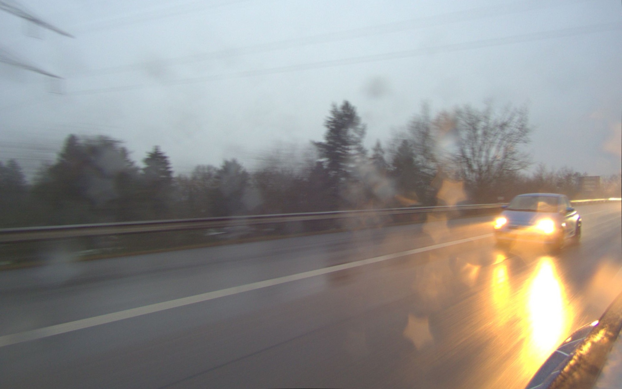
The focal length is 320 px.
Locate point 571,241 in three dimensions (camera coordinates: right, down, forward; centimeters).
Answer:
(771, 144, 937)

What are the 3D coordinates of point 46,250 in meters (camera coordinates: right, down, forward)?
(-8.47, 1.85, 10.45)

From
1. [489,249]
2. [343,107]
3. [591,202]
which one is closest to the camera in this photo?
[343,107]

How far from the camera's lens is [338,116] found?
233cm

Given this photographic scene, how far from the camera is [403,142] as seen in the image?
31.0 m

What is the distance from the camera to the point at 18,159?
8.84 metres

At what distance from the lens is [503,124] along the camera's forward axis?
38548mm

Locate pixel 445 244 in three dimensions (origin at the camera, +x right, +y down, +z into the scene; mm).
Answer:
(3994, 1486, 9245)

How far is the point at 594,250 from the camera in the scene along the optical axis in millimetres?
8195

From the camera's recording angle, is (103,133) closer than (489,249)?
No

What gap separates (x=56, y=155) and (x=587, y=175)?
75.7 meters

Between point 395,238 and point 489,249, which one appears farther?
point 395,238

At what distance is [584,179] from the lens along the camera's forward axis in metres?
58.4

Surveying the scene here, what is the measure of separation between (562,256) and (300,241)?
22.1ft

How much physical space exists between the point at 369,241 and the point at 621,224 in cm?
1396

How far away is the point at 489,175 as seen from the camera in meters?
38.4

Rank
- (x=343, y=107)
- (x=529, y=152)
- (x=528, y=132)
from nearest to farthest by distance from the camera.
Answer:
(x=343, y=107), (x=528, y=132), (x=529, y=152)

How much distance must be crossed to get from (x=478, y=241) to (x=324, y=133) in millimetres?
46693

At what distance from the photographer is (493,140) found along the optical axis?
3304 centimetres

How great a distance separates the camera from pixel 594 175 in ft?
188

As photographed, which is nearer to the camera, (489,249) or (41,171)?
(489,249)

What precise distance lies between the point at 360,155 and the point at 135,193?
4583 centimetres

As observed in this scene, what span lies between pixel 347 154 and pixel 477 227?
139 feet
